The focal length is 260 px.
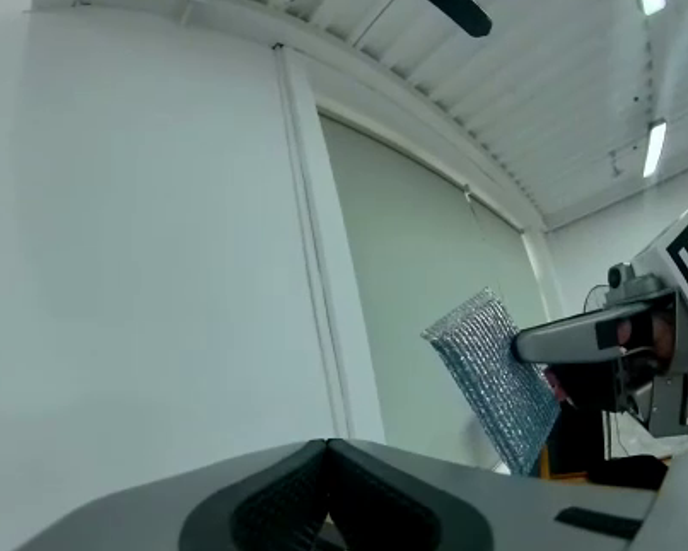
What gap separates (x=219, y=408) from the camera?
0.388 metres

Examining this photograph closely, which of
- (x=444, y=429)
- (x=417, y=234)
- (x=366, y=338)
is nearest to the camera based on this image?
(x=366, y=338)

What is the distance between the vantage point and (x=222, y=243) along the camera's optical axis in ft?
1.738

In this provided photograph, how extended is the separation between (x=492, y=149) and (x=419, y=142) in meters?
1.206

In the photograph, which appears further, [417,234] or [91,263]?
[417,234]

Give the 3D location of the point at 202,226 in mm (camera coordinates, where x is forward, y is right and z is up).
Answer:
(515, -304, 115)

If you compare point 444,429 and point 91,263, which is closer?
point 91,263

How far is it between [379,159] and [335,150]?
35.3 cm

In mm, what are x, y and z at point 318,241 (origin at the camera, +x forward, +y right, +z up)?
(677, -66, 90)

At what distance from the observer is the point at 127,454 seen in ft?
0.862

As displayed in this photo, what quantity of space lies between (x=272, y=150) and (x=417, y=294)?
2.735ft

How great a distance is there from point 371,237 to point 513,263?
2.160m

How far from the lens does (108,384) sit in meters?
0.293

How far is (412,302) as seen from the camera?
3.661 ft

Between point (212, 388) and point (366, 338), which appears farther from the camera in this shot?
point (366, 338)

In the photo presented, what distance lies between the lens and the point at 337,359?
1.870 feet

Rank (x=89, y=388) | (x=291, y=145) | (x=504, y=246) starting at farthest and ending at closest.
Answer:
(x=504, y=246)
(x=291, y=145)
(x=89, y=388)

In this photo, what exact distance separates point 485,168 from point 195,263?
2748 millimetres

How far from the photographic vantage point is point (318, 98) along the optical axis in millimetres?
1234

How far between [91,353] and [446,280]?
4.821 feet

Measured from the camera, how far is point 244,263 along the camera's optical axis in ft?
1.781

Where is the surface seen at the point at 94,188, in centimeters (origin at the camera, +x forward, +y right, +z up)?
(39.3, -50.4, 20.3)

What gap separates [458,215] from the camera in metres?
1.896
